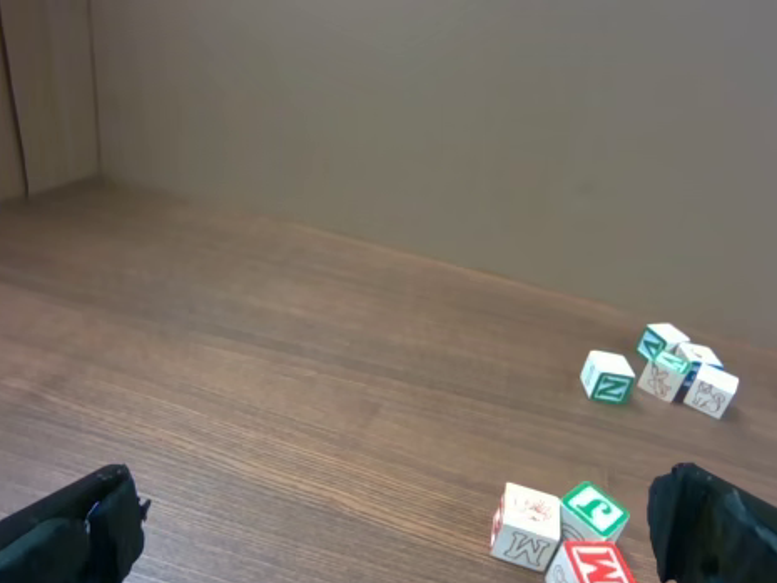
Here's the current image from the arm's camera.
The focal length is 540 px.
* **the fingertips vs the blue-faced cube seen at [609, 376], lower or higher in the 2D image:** lower
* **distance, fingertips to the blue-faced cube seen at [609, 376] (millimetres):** 374
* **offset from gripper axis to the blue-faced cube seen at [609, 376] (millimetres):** right: 162, down: 171
